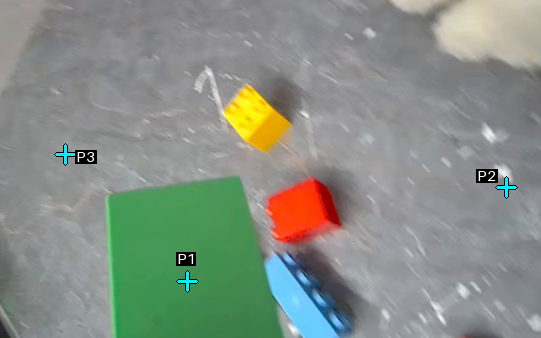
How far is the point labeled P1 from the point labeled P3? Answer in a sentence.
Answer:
As the crow flies, the point labeled P1 to the point labeled P3 is 18.3 in.
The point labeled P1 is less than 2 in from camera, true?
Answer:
nope
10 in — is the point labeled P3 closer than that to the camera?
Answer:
nope
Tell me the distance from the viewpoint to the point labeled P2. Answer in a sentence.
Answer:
From the viewpoint of this photo, the point labeled P2 is 11.8 in away.
